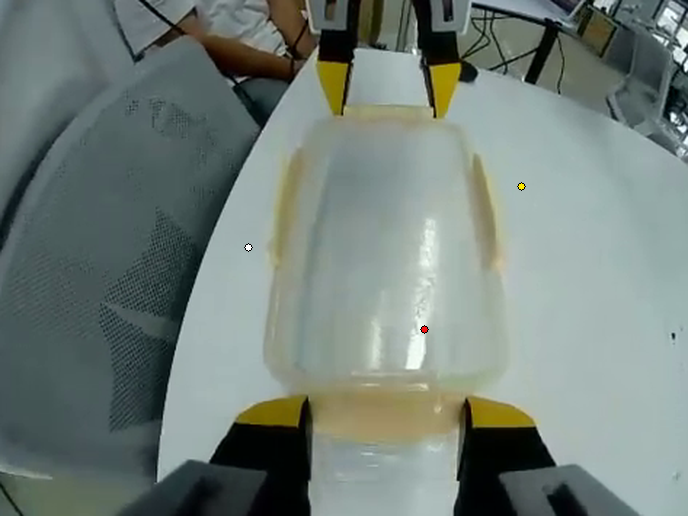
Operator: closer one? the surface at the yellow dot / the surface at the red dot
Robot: the surface at the red dot
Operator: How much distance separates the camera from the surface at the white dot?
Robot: ~289 mm
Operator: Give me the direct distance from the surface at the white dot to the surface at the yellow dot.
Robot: ~322 mm
